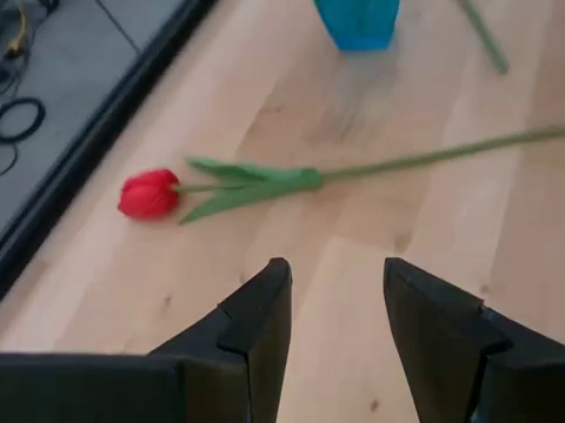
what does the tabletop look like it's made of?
Light-coloured wood
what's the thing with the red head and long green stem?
It's a tulip, either real or artificial.
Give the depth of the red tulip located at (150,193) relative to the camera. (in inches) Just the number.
10.4
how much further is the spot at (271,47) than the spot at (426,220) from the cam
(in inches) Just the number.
4.4
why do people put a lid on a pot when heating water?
The lid traps heat and steam, so the water boils faster.
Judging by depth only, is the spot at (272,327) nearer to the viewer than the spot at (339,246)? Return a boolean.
true
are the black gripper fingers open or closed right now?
The gripper fingers are open, with a gap between them.
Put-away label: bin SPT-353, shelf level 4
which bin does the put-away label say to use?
The label says bin SPT-353.
